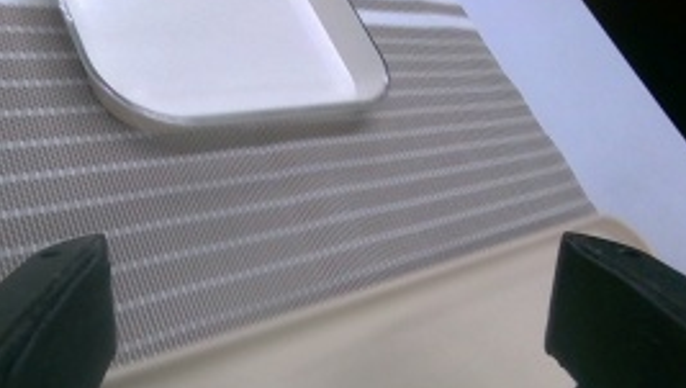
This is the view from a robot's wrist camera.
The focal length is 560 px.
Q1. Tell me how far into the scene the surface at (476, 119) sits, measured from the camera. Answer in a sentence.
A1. The camera is separated from the surface at (476, 119) by 348 mm.

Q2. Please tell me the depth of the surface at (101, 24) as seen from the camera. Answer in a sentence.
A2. The surface at (101, 24) is at a depth of 219 mm.

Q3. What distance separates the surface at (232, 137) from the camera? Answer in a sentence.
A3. The distance from the camera to the surface at (232, 137) comes out to 230 mm.

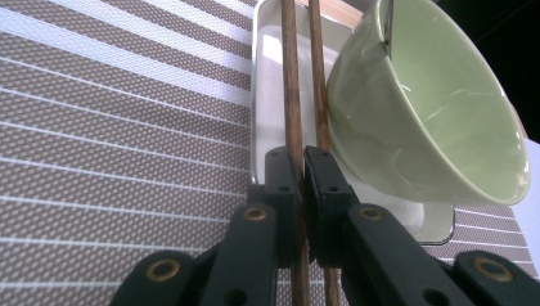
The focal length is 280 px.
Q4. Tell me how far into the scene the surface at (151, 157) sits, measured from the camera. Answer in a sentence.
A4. The camera is separated from the surface at (151, 157) by 120 mm.

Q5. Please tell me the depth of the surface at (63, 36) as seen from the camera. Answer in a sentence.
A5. The surface at (63, 36) is at a depth of 121 mm.

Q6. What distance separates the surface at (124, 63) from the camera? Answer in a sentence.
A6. The distance from the camera to the surface at (124, 63) comes out to 130 mm.

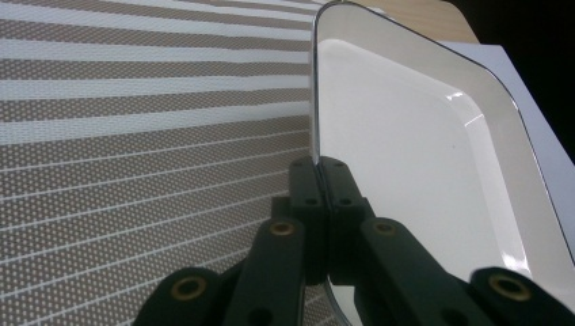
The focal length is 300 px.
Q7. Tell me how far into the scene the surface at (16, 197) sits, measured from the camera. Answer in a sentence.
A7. The camera is separated from the surface at (16, 197) by 125 mm.

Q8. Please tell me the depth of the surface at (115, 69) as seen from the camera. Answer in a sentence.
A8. The surface at (115, 69) is at a depth of 163 mm.

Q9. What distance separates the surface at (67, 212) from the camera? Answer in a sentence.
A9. The distance from the camera to the surface at (67, 212) comes out to 130 mm.

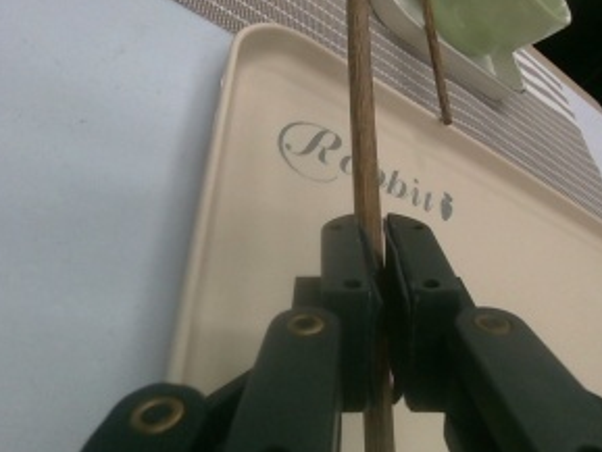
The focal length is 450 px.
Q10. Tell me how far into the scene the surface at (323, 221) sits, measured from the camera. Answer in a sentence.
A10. The camera is separated from the surface at (323, 221) by 173 mm.

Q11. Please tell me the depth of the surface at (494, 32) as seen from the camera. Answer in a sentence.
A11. The surface at (494, 32) is at a depth of 302 mm.

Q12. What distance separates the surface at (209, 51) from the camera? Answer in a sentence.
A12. The distance from the camera to the surface at (209, 51) comes out to 183 mm.

